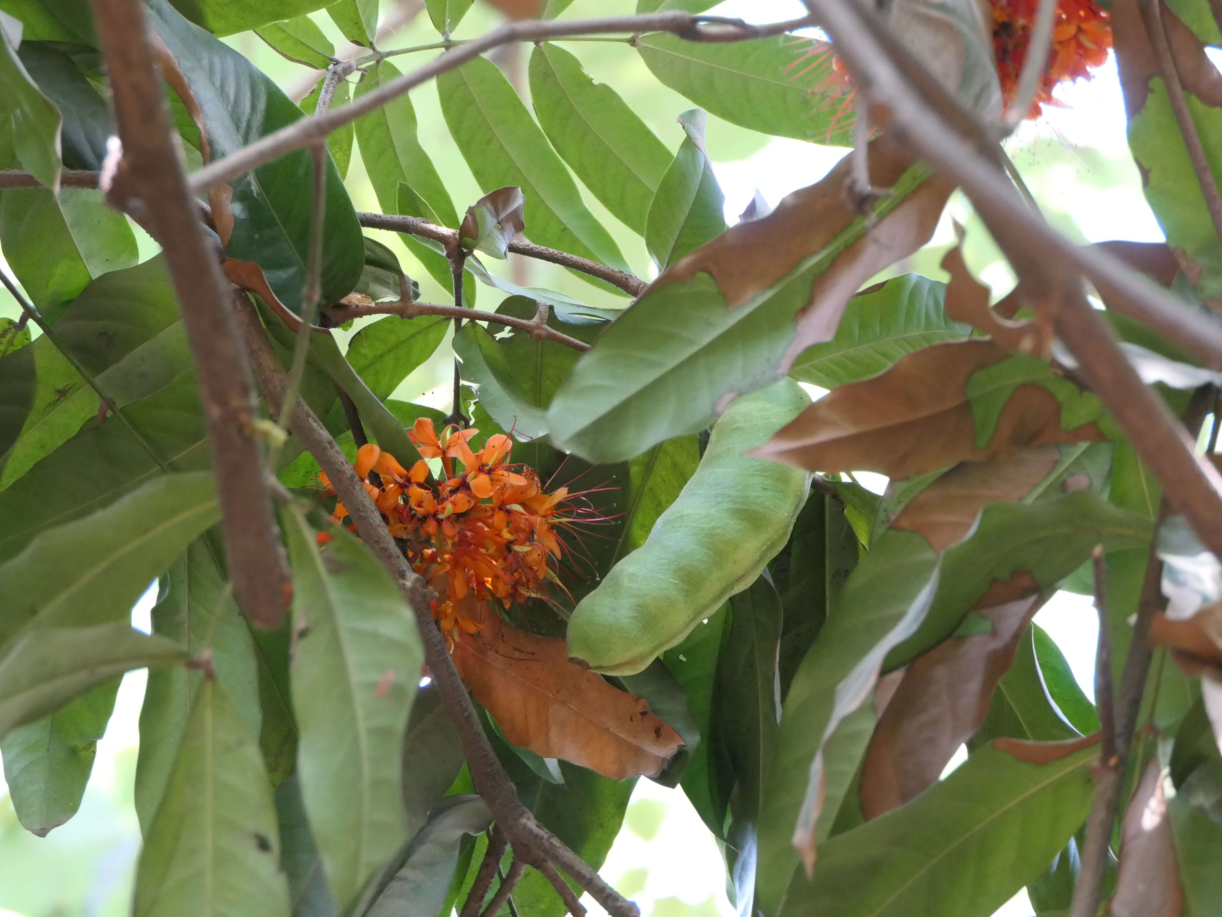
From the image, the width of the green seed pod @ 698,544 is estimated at 4.8 cm.
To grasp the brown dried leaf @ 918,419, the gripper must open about 4.5 cm.
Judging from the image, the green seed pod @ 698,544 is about 14.9 cm long.
